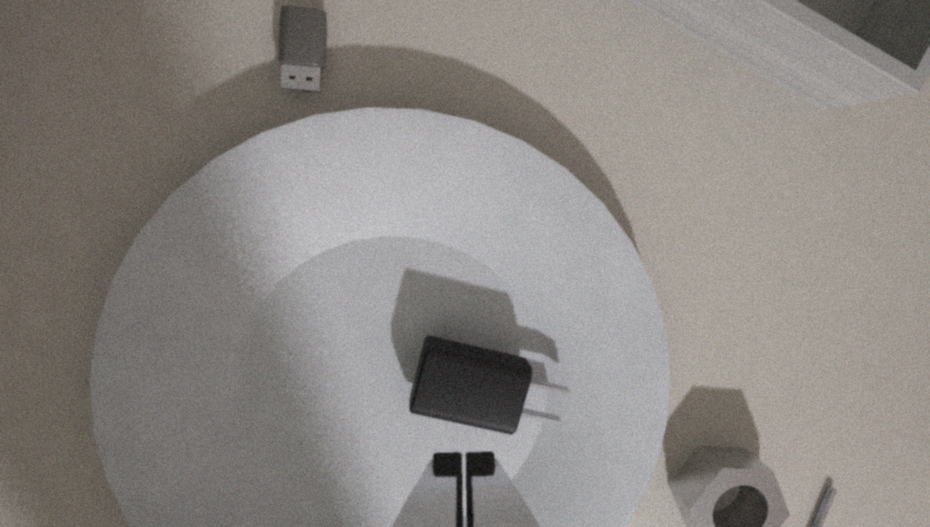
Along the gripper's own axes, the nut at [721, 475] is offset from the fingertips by 10.7 cm right, 7.6 cm down and 8.0 cm forward.
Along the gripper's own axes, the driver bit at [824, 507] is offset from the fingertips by 16.6 cm right, 10.9 cm down and 9.4 cm forward.
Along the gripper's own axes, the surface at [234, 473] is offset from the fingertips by 9.2 cm left, 7.3 cm down and 8.0 cm forward.
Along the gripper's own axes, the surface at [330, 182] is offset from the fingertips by 4.8 cm left, 4.1 cm up and 10.6 cm forward.
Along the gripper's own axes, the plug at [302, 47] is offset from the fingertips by 5.7 cm left, 8.7 cm up and 11.9 cm forward.
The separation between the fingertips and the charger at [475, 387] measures 8.5 cm.
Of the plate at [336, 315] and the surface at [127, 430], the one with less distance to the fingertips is the plate at [336, 315].
